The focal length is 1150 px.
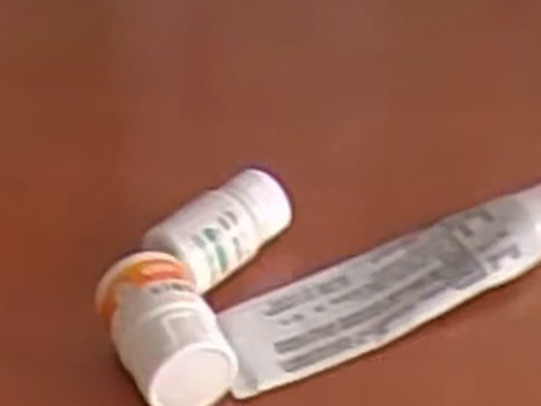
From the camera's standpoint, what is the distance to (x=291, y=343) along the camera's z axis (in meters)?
0.398

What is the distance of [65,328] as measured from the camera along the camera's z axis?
397 millimetres

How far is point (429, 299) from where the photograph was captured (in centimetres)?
40.0

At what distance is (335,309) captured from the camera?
0.406 m

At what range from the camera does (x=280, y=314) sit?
0.406 m

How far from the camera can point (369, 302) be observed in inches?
15.96

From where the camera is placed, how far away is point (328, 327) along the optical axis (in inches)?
15.81

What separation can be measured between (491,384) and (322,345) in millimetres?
55

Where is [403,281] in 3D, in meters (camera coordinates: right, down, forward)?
(0.045, 0.027, 0.407)

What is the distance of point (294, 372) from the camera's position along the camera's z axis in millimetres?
390

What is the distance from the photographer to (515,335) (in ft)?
1.321

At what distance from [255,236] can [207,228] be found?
25mm

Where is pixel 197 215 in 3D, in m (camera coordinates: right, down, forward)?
(-0.026, 0.004, 0.407)

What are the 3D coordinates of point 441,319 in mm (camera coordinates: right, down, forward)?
(57, 39, 404)

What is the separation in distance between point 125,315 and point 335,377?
73 mm
